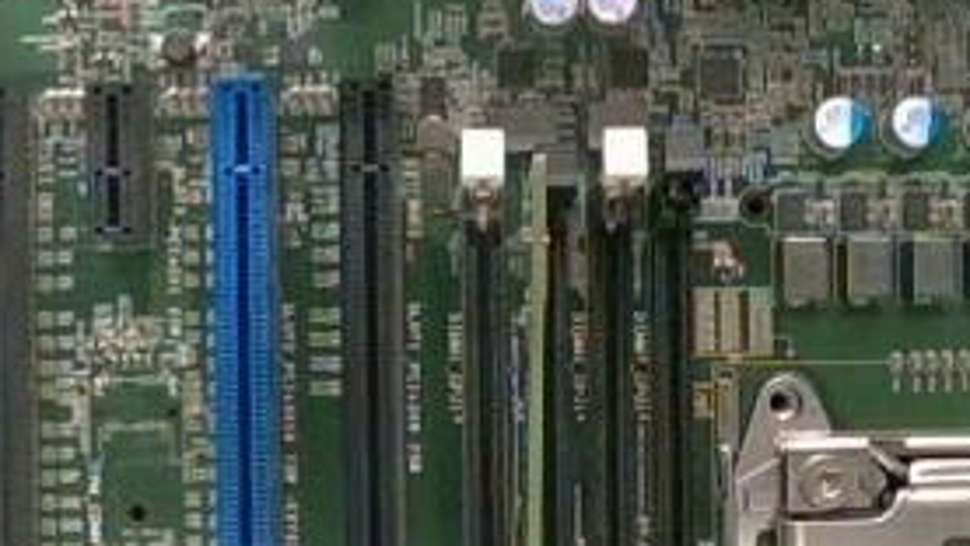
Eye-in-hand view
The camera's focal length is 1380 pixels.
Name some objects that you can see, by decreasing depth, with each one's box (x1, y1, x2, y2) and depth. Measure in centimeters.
- black expansion slot: [84, 84, 158, 248], 22.5 cm
- blue silver capacitor: [882, 94, 942, 158], 22.4 cm

